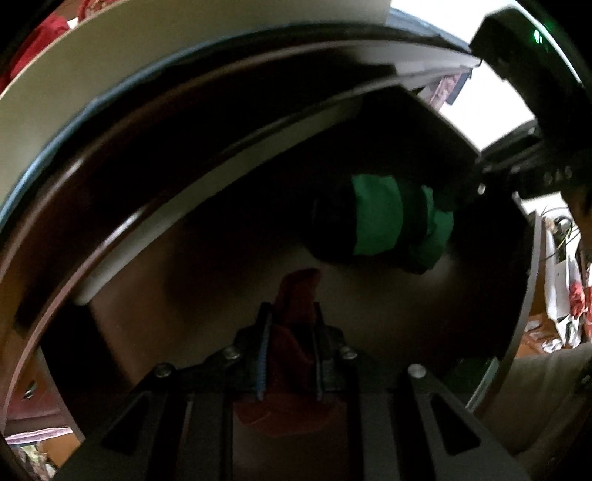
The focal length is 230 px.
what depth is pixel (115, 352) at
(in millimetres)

around 128 mm

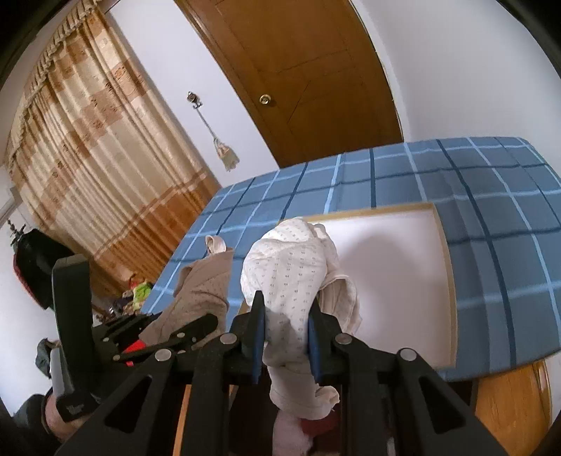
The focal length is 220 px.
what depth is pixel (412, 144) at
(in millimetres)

around 476 mm

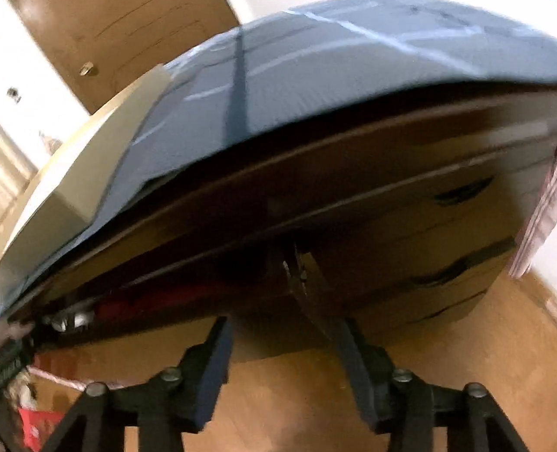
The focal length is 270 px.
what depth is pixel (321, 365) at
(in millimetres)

around 685 mm

